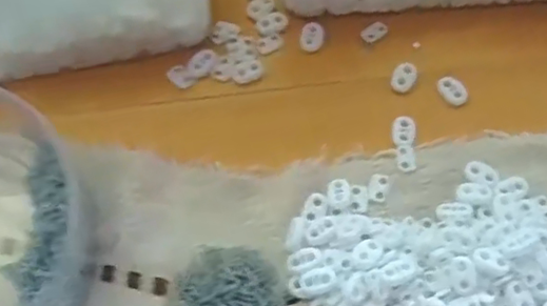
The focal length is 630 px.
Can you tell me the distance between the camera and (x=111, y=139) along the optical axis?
425 millimetres

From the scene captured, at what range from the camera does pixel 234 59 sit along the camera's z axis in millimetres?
450

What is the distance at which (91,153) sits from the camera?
0.417m

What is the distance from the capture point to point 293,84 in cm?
45.0

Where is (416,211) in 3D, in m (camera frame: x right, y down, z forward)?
(0.091, 0.038, 0.395)

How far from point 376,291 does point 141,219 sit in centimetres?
15.7

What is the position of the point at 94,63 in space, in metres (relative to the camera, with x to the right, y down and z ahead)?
(-0.124, -0.062, 0.454)

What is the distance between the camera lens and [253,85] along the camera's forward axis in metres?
0.447

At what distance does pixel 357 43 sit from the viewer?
0.451 m

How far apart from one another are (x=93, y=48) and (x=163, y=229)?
134mm

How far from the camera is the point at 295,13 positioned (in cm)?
46.2

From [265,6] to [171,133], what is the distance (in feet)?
0.383

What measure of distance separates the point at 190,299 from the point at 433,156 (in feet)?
0.611

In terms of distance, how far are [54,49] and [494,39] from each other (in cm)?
30.5

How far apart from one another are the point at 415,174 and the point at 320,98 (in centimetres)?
9.2

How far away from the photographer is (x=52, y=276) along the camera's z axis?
0.369 m

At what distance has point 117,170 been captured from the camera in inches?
16.42

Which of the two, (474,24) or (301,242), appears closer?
(301,242)

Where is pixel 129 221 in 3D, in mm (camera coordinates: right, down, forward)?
(-91, 44, 407)

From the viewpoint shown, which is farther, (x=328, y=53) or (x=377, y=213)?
(x=328, y=53)

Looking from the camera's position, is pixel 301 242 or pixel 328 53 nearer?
pixel 301 242
